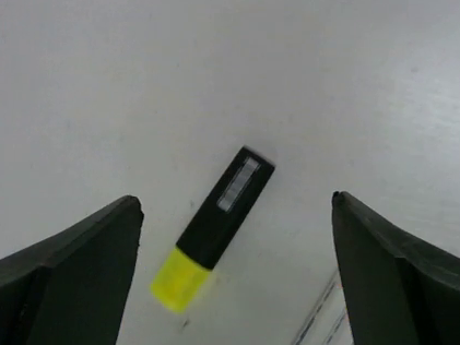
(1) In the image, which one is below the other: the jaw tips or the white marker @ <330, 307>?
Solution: the white marker @ <330, 307>
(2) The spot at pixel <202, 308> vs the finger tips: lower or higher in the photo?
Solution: lower
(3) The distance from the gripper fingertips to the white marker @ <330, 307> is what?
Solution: ~4.8 in
